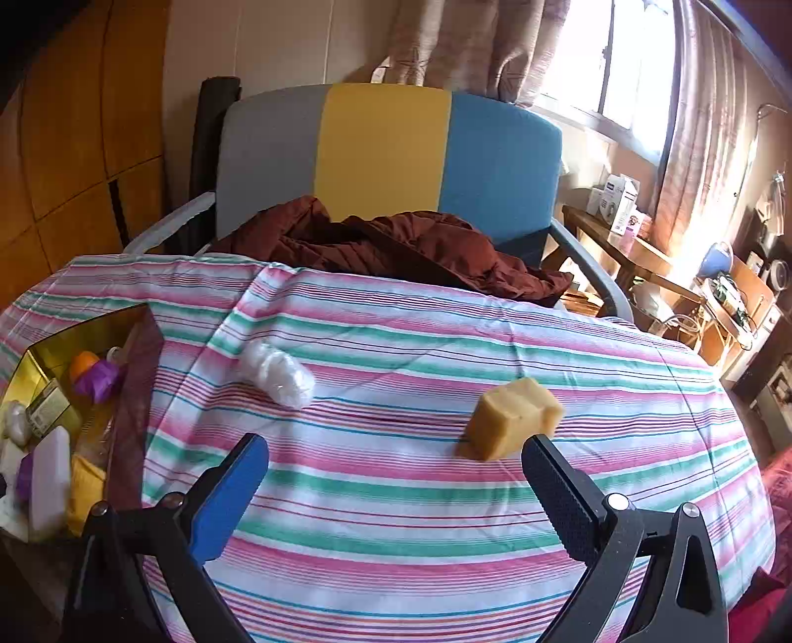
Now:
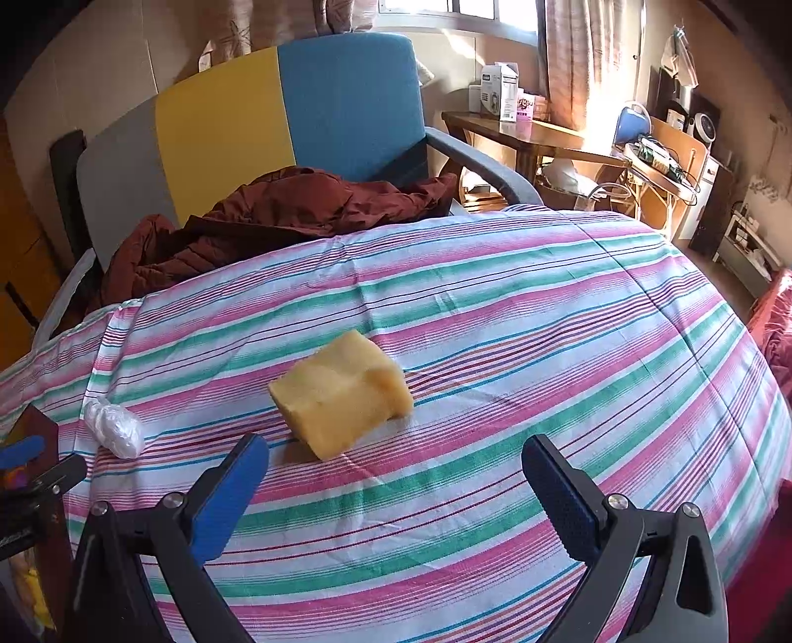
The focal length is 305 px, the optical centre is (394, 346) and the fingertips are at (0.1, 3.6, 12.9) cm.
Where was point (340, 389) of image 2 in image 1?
[533, 413]
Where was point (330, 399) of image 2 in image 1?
[527, 418]
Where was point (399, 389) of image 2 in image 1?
[551, 427]
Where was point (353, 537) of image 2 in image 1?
[498, 520]
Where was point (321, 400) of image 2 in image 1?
[522, 416]
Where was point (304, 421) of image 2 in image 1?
[508, 427]
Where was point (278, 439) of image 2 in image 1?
[450, 436]
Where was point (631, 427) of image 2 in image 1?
[665, 498]
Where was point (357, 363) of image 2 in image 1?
[541, 401]
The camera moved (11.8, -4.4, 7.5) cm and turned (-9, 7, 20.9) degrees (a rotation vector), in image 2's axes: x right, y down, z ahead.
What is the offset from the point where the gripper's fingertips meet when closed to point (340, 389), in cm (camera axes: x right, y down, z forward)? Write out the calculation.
In image 1: (533, 413)
Lens distortion: too large to triangulate
Estimated depth: about 16.4 cm
Right of the camera = (x - centre x) * depth / focal length = (340 - 394) * 16.4 / 305 = -2.9 cm
Down from the camera = (y - centre y) * depth / focal length = (389 - 346) * 16.4 / 305 = 2.3 cm
Offset = (right, down, depth) - fingertips = (-2.9, 2.3, 16.4) - (0.1, 3.6, 12.9) = (-3.0, -1.3, 3.5) cm
Between the fingers? no
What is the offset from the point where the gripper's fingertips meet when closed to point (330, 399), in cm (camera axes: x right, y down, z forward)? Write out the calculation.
In image 1: (527, 418)
Lens distortion: too large to triangulate
Estimated depth: about 16.1 cm
Right of the camera: about -3.5 cm
Down from the camera: about 2.9 cm
Offset = (right, down, depth) - fingertips = (-3.5, 2.9, 16.1) - (0.1, 3.6, 12.9) = (-3.6, -0.7, 3.2) cm
Between the fingers? no
